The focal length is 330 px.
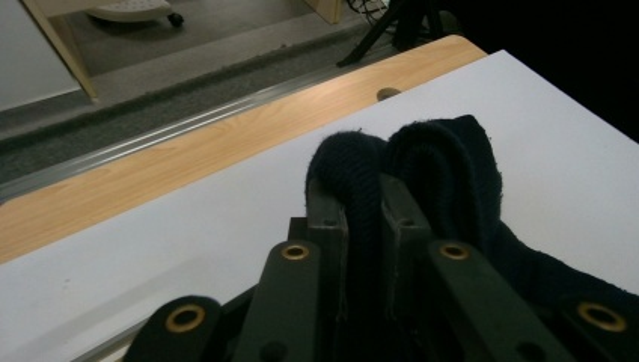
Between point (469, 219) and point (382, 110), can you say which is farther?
point (382, 110)

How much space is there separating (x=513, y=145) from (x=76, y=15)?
1.95 m

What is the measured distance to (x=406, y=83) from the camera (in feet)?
1.83

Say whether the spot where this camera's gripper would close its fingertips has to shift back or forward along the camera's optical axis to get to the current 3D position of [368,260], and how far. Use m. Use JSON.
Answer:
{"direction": "back", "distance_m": 0.024}

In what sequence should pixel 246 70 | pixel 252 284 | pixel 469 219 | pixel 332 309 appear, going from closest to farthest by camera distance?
pixel 332 309, pixel 469 219, pixel 252 284, pixel 246 70

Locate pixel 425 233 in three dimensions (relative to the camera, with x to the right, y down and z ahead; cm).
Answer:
(2.5, 1.3, 7.7)

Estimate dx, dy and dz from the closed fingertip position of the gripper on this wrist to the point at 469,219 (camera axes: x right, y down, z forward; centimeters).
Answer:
(4.2, 0.7, 0.1)

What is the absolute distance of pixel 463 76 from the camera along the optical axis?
0.55m

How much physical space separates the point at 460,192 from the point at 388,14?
61.47 inches

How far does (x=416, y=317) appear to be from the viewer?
7.8cm

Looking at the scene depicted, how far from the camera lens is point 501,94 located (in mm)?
532

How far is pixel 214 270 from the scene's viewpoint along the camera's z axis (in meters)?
0.34

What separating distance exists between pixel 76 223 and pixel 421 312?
0.43 meters

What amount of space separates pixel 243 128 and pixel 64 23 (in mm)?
1454

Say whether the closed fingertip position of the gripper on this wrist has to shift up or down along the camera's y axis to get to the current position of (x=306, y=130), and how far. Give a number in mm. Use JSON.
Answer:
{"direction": "up", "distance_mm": 80}

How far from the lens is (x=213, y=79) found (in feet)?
4.57

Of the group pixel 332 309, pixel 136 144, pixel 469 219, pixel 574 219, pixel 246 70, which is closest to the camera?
pixel 332 309

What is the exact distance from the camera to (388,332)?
0.09m

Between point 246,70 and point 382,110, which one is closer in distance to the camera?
point 382,110

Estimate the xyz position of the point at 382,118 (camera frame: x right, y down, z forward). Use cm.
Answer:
(9.4, -9.1, 48.0)

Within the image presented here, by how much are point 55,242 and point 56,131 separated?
3.609 feet

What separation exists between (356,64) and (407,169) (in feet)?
4.94

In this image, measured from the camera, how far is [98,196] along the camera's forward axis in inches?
15.62

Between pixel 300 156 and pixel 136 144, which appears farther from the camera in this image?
pixel 136 144

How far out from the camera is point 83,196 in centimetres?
39.5

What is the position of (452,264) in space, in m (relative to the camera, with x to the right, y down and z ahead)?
(0.028, 0.017, 0.067)

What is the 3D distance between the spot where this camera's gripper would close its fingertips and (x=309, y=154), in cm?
32.3
